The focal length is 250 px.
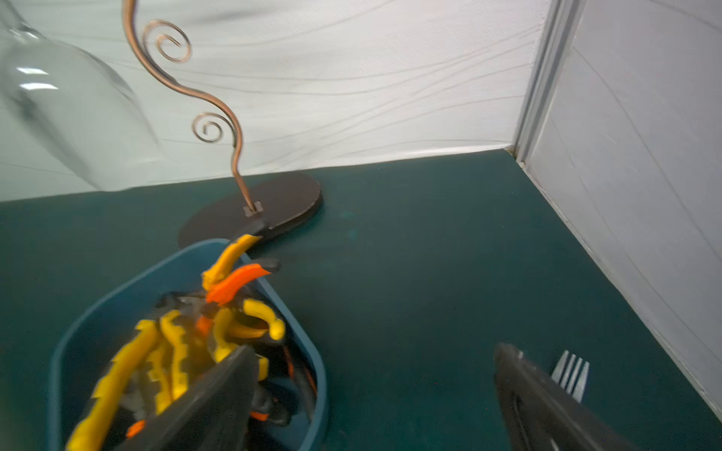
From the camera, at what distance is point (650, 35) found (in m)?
0.286

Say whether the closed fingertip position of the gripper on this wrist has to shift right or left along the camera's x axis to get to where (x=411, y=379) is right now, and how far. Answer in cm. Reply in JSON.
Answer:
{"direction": "right", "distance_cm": 3.6}

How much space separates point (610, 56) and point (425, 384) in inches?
17.72

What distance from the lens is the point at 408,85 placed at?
0.439 meters

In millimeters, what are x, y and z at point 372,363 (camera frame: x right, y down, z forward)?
(4, 133, 252)

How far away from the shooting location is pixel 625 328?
10.35 inches

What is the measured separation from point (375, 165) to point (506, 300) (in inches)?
12.90

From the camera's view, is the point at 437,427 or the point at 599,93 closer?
the point at 437,427

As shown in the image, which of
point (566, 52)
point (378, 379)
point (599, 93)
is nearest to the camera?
point (378, 379)

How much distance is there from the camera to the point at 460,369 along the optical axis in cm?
24.4

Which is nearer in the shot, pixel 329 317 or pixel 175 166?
pixel 329 317

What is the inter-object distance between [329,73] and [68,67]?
1.418 feet

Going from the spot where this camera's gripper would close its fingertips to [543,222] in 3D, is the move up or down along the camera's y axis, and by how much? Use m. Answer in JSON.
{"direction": "up", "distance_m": 0.048}

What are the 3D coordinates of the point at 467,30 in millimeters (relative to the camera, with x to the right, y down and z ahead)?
(153, -273, 389)

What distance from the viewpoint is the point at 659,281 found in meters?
0.281

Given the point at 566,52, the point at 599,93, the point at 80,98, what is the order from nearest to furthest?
the point at 599,93 → the point at 566,52 → the point at 80,98

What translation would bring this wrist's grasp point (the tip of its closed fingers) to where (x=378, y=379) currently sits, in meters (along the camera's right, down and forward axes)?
(0.006, 0.091, 0.148)

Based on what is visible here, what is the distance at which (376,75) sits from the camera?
0.428 metres

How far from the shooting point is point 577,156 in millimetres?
393

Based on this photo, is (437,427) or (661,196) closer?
(437,427)

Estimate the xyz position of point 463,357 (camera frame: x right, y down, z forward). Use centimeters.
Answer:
(9.5, 12.7, 25.1)

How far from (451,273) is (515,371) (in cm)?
24.7

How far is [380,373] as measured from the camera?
0.806ft

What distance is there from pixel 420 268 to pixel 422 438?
165mm

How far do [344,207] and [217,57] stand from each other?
30.3cm

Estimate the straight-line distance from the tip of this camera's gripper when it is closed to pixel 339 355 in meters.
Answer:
0.186

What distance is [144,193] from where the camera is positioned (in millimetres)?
504
